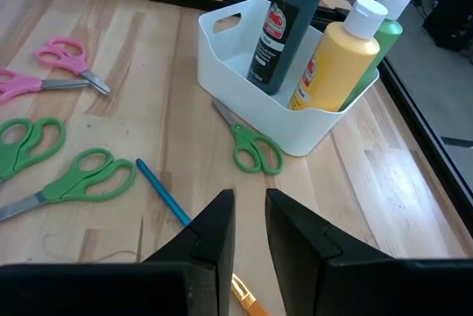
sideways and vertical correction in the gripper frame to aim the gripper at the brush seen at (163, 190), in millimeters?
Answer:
Go 71 mm left and 67 mm down.
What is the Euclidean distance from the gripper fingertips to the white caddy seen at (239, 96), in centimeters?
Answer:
Looks like 24.1 cm.
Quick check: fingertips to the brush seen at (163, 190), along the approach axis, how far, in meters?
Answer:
0.144 m from the fingertips.
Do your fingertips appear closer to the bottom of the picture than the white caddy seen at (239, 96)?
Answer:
Yes.
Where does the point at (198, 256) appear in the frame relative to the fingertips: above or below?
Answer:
In the frame, the point at (198, 256) is below the fingertips.
